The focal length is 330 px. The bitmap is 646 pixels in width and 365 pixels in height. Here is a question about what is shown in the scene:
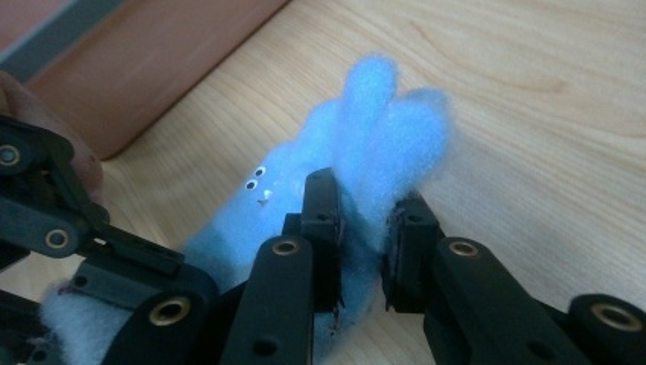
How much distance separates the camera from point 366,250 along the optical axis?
0.274 feet

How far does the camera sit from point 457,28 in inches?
7.75

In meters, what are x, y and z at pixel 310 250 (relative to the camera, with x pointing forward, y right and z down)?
(0.067, -0.003, 0.014)

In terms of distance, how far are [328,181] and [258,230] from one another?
2.6 cm

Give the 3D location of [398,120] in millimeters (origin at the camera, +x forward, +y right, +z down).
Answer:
(91, 21, -17)

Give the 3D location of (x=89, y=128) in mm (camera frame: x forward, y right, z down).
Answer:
(220, -156, -36)

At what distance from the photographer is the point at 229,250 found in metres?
0.099

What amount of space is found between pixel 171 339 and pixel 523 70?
19.4 centimetres

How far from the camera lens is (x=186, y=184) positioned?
0.693ft

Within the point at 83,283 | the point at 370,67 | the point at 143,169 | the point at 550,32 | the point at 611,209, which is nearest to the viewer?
the point at 83,283

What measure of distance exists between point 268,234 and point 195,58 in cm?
19.3

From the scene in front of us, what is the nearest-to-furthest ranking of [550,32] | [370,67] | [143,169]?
[370,67] → [550,32] → [143,169]

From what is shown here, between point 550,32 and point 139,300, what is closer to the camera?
point 139,300

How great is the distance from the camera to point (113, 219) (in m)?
0.219

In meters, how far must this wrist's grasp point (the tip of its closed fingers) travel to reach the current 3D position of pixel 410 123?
0.035

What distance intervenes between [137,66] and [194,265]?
0.174 metres

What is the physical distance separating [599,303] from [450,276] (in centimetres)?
2.4

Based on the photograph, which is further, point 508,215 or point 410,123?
point 508,215

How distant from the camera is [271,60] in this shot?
9.40 inches

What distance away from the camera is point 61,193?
3.43 inches

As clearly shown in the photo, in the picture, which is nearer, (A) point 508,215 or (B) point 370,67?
(B) point 370,67

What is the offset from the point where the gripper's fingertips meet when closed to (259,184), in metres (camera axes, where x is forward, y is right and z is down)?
(0.001, -0.030, -0.006)

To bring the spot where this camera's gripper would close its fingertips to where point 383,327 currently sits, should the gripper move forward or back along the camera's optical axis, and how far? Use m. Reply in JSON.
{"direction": "forward", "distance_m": 0.026}

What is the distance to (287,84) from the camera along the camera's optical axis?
0.729ft

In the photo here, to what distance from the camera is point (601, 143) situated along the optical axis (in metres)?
0.143

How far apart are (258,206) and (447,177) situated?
0.096 metres

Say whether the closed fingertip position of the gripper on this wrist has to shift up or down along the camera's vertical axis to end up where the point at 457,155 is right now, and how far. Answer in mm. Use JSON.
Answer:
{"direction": "up", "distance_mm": 19}
